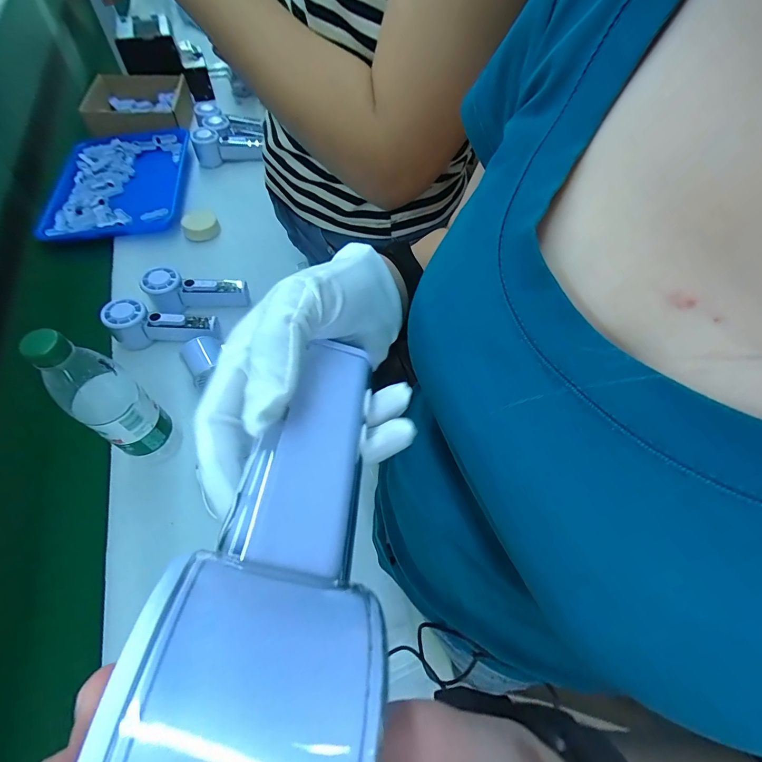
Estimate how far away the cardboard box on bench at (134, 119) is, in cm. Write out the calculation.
Endpoints: (79, 109), (192, 98)
Physical span ≈ 26.5 cm
Apparent span = √((192 − 79)² + (109 − 98)²) = 114 px
Focal length ≈ 390 px
Depth = focal length × physical span / apparent span = 390 × 26.5 / 114 = 90.7 cm
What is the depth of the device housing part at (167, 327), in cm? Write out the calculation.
Endpoints: (100, 313), (220, 337)
Physical span ≈ 18.2 cm
Apparent span = √((220 − 100)² + (337 − 313)²) = 122 px
Depth = focal length × physical span / apparent span = 390 × 18.2 / 122 = 58.2 cm
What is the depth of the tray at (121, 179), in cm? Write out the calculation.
Endpoints: (43, 211), (183, 195)
Physical span ≈ 28.7 cm
Apparent span = √((183 − 43)² + (211 − 195)²) = 141 px
Depth = focal length × physical span / apparent span = 390 × 28.7 / 141 = 79.4 cm
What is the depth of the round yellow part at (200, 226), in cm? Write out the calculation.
Endpoints: (180, 225), (220, 225)
Physical span ≈ 7.5 cm
Apparent span = 220 − 180 = 40 px
Depth = focal length × physical span / apparent span = 390 × 7.5 / 40 = 73.1 cm
